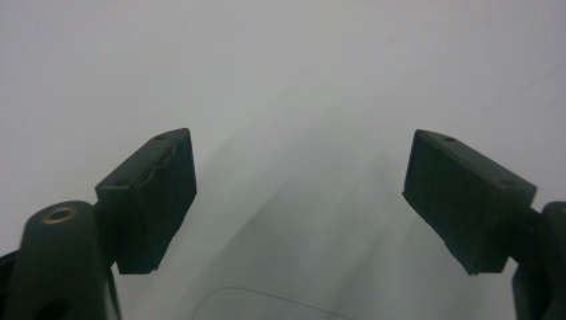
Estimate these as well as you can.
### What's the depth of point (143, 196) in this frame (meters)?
About 0.072 m from the camera.

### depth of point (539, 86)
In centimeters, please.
I'd estimate 14.1 cm.

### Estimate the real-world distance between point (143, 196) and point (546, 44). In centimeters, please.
Looks like 20.6 cm.

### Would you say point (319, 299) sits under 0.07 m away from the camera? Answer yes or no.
No

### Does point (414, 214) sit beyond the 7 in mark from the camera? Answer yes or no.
No

